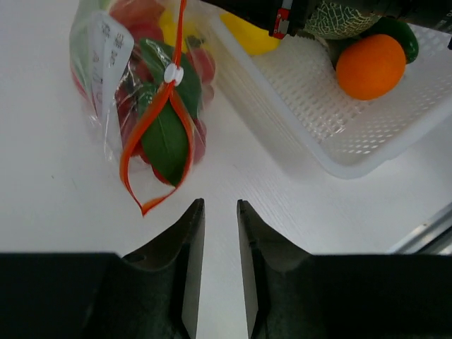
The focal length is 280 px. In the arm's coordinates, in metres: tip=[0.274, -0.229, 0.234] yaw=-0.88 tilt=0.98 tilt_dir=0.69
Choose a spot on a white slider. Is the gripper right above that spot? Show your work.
White slider: pixel (173, 73)
Spot straight below the gripper: (223, 205)
Error right in the picture ≈ -0.041 m
Error up in the picture ≈ 0.105 m
Picture right, in the arm's axes = (cos(yaw), sin(yaw)) = (cos(-0.88), sin(-0.88)) = (0.637, -0.771)
Picture up, in the arm's axes = (-sin(yaw), cos(yaw)) = (0.771, 0.637)
Move = error right × picture right + error up × picture up = -0.041 × (0.637, -0.771) + 0.105 × (0.771, 0.637) = (0.055, 0.098) m
Target = tip + move = (0.274, -0.229) + (0.055, 0.098) = (0.329, -0.131) m
Length of the move = √(0.055² + 0.098²) = 0.112 m
Lined up (within 0.02 m)? 0.112 ≥ 0.02, so no
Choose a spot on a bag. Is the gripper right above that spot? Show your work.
Bag: pixel (140, 92)
Spot straight below the gripper: (223, 205)
Error right in the picture ≈ -0.068 m
Error up in the picture ≈ 0.092 m
Picture right, in the arm's axes = (cos(yaw), sin(yaw)) = (cos(-0.88), sin(-0.88)) = (0.637, -0.771)
Picture up, in the arm's axes = (-sin(yaw), cos(yaw)) = (0.771, 0.637)
Move = error right × picture right + error up × picture up = -0.068 × (0.637, -0.771) + 0.092 × (0.771, 0.637) = (0.028, 0.111) m
Target = tip + move = (0.274, -0.229) + (0.028, 0.111) = (0.302, -0.118) m
Length of the move = √(0.028² + 0.111²) = 0.114 m
Lined up (within 0.02 m)? 0.114 ≥ 0.02, so no
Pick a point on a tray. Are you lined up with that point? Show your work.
Tray: pixel (367, 142)
Spot straight below the gripper: (223, 205)
Error right in the picture ≈ 0.165 m
Error up in the picture ≈ 0.074 m
Picture right, in the arm's axes = (cos(yaw), sin(yaw)) = (cos(-0.88), sin(-0.88)) = (0.637, -0.771)
Picture up, in the arm's axes = (-sin(yaw), cos(yaw)) = (0.771, 0.637)
Move = error right × picture right + error up × picture up = 0.165 × (0.637, -0.771) + 0.074 × (0.771, 0.637) = (0.162, -0.080) m
Target = tip + move = (0.274, -0.229) + (0.162, -0.080) = (0.436, -0.309) m
Length of the move = √(0.162² + (-0.080)²) = 0.181 m
Lined up (within 0.02 m)? 0.181 ≥ 0.02, so no
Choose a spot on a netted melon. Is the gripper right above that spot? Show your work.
Netted melon: pixel (339, 17)
Spot straight below the gripper: (223, 205)
Error right in the picture ≈ 0.117 m
Error up in the picture ≈ 0.193 m
Picture right, in the arm's axes = (cos(yaw), sin(yaw)) = (cos(-0.88), sin(-0.88)) = (0.637, -0.771)
Picture up, in the arm's axes = (-sin(yaw), cos(yaw)) = (0.771, 0.637)
Move = error right × picture right + error up × picture up = 0.117 × (0.637, -0.771) + 0.193 × (0.771, 0.637) = (0.223, 0.033) m
Target = tip + move = (0.274, -0.229) + (0.223, 0.033) = (0.497, -0.196) m
Length of the move = √(0.223² + 0.033²) = 0.225 m
Lined up (within 0.02 m)? 0.225 ≥ 0.02, so no
